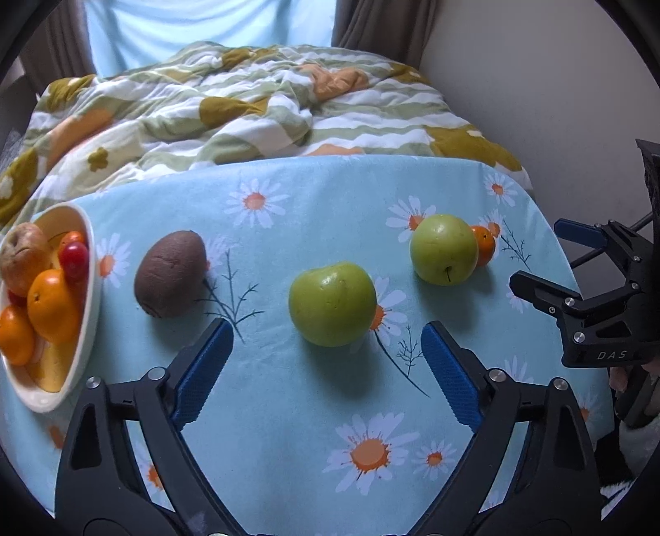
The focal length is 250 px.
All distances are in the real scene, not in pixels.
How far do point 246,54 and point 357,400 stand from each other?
1061 mm

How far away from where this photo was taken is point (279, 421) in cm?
13.3

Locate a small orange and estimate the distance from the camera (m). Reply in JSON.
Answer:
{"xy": [483, 245], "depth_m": 0.182}

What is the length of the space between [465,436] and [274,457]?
139mm

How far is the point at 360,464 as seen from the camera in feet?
0.405

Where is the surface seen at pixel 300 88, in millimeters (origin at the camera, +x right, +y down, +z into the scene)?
(-71, -406, 536)

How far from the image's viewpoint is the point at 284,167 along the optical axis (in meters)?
0.229

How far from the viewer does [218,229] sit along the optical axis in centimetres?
19.0

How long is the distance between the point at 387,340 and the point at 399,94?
2.498ft

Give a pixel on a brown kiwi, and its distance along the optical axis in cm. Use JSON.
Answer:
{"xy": [170, 273], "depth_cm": 13.5}

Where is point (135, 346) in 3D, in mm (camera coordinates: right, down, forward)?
(-141, 69, 137)

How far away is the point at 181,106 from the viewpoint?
0.477 metres

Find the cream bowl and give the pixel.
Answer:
(88,297)

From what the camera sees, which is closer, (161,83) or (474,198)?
(474,198)

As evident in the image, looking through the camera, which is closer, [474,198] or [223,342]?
[223,342]

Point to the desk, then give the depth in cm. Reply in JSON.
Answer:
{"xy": [288, 412], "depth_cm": 13.7}

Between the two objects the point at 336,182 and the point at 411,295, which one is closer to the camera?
the point at 411,295

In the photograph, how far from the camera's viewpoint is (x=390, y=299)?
18.1cm

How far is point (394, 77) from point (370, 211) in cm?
80.4

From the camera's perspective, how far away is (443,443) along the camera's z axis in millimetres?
132

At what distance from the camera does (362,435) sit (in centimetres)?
13.4
